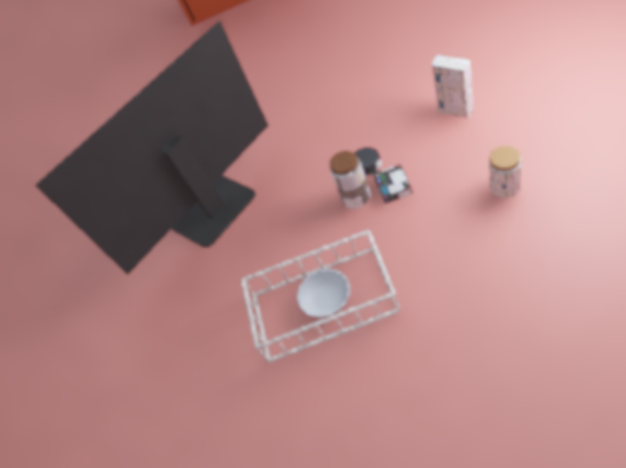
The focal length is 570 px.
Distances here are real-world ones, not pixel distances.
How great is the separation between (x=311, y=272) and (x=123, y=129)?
54.3 cm

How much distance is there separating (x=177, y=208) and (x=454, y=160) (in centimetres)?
74.7

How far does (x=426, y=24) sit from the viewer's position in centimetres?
187.7

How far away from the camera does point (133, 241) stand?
1.457 meters

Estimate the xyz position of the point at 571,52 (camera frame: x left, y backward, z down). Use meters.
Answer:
(-0.768, -1.618, -0.540)

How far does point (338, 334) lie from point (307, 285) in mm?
152

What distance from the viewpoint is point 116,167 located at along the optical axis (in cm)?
133.9

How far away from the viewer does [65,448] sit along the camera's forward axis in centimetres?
133.6

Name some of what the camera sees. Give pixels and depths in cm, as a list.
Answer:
- box [393,184]: 147.8 cm
- bowl [324,292]: 137.5 cm
- jar [349,178]: 140.4 cm

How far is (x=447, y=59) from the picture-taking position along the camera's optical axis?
148.2cm

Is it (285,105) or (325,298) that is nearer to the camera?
(325,298)

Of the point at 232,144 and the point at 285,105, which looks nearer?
the point at 232,144

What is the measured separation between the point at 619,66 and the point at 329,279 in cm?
102.4

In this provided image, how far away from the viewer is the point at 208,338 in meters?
1.398

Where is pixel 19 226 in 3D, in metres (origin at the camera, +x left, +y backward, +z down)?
(0.896, -1.830, -0.024)

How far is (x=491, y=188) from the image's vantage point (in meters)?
1.395

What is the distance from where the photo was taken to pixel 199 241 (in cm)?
157.5
